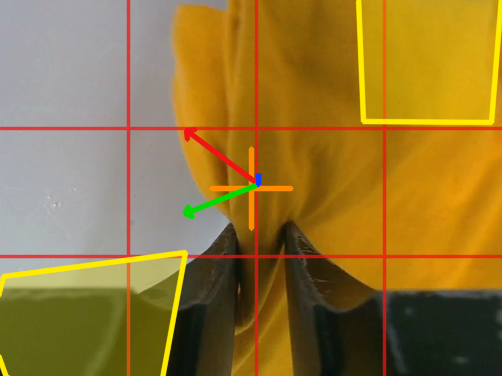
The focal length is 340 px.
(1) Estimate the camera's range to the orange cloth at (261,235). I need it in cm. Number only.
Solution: 13.1
